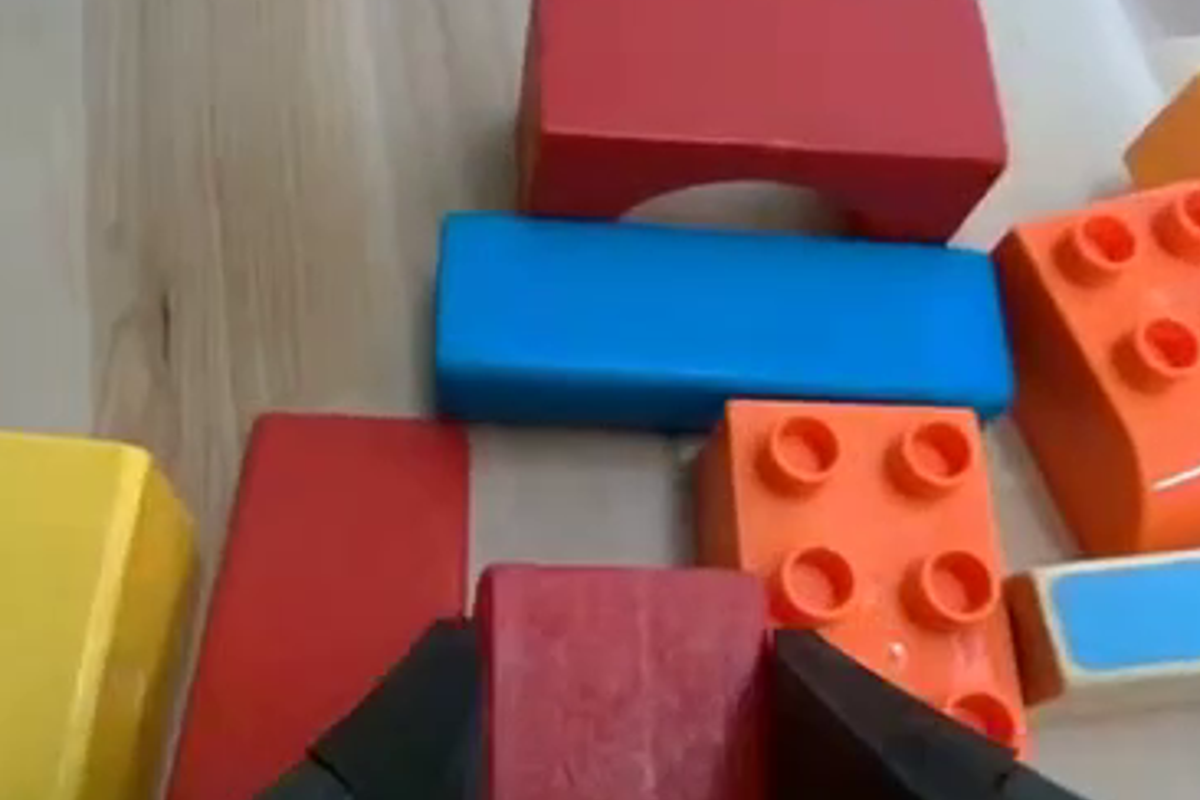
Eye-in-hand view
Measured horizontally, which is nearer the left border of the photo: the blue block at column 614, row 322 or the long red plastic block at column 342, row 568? The long red plastic block
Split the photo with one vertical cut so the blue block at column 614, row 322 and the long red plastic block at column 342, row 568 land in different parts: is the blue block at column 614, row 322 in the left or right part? Right
